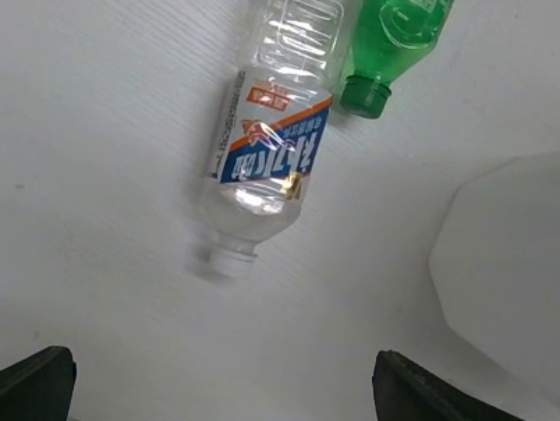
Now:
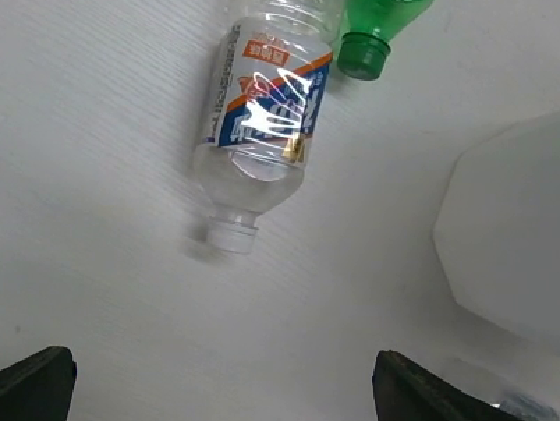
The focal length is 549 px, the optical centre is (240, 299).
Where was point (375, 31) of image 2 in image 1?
[376, 77]
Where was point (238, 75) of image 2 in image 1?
[242, 118]
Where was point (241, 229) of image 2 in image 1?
[241, 257]
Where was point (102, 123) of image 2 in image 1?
[118, 151]
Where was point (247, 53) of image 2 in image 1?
[250, 98]
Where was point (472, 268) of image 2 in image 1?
[461, 299]
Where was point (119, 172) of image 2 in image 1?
[132, 196]
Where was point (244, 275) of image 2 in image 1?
[245, 293]
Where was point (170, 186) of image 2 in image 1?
[179, 210]
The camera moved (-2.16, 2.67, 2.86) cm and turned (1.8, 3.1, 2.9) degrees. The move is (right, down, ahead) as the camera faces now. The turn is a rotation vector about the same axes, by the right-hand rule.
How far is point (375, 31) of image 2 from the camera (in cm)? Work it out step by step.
Match in image 1: (376, 77)
Lens distortion: small
With the camera's turn undone = (376, 77) rotated by (-1.8, -3.1, -2.9) degrees = (333, 93)
Disparity in y = 93 − 31 = 62 px
Pixels from centre = 93 − 299 = -206 px
Depth = (focal length × move down − pixels from centre × move ahead) / disparity = (549 × 2.67 − (-206) × 2.86) / 62 = (1465.83 − (-589.16)) / 62 = 2054.99 / 62 = 33.1 cm
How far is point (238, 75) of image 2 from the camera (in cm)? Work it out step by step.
Match in image 1: (242, 118)
Lens distortion: small
With the camera's turn undone = (242, 118) rotated by (-1.8, -3.1, -2.9) degrees = (204, 138)
Disparity in y = 138 − 75 = 63 px
Pixels from centre = 138 − 299 = -161 px
Depth = (focal length × move down − pixels from centre × move ahead) / disparity = (549 × 2.67 − (-161) × 2.86) / 63 = (1465.83 − (-460.46)) / 63 = 1926.29 / 63 = 30.6 cm
